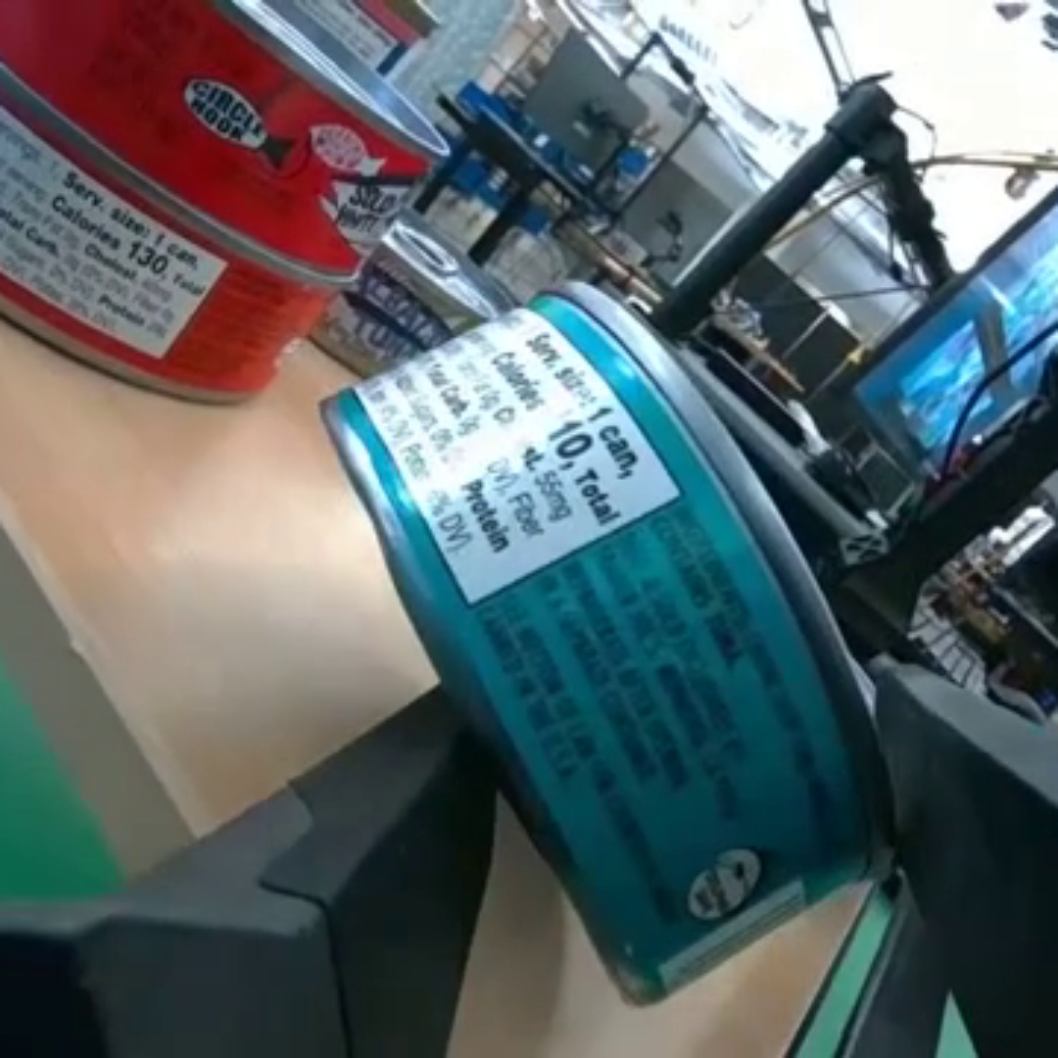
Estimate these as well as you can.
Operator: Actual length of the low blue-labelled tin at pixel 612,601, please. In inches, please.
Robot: 2.8 in
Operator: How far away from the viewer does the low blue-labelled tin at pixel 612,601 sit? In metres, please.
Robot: 0.089 m
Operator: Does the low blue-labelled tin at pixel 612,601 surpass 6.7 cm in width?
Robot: No
